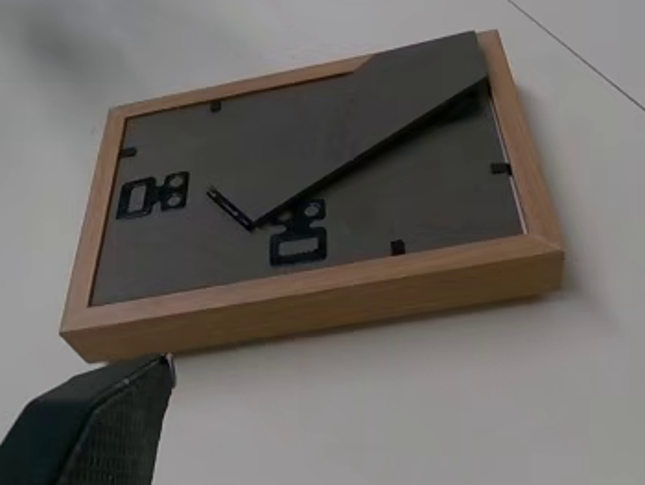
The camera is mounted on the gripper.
What depth does the camera see point [489, 142] at? In centimetres, please. A rough figure will do. Return JSON.
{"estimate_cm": 25}
In three-dimensional space, how far apart are point [146, 189] and point [284, 231]? In centimetres, please. A rough figure will do. Return JSON.
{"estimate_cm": 6}
Say the depth of point [166, 52]. In centimetres, please. A rough figure will do. Return JSON.
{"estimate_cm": 38}
What's the camera's distance to point [146, 189]? In centimetres, please. A rough figure will do. Return JSON.
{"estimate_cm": 27}
Is point [264, 157] farther from the camera than point [209, 323]? Return JSON.
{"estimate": true}
